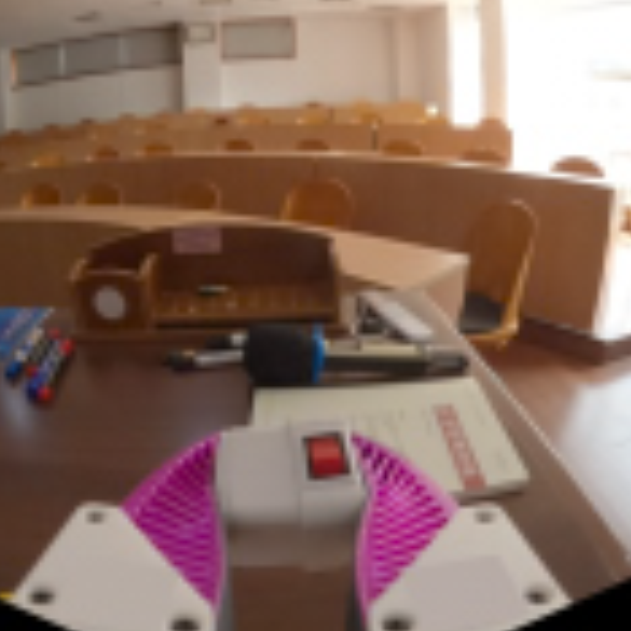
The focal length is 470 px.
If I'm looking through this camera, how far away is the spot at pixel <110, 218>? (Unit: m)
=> 2.10 m.
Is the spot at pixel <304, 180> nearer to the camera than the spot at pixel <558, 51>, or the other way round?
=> The spot at pixel <304, 180>.
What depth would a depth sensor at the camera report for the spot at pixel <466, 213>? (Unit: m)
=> 2.37 m.
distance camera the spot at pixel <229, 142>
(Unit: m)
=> 3.73 m.
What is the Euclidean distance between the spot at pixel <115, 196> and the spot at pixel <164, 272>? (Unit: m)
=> 2.55 m.
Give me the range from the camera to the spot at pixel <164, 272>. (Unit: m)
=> 0.72 m.
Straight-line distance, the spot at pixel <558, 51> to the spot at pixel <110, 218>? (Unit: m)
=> 5.03 m.
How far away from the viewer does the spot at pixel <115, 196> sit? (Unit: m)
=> 2.91 m.
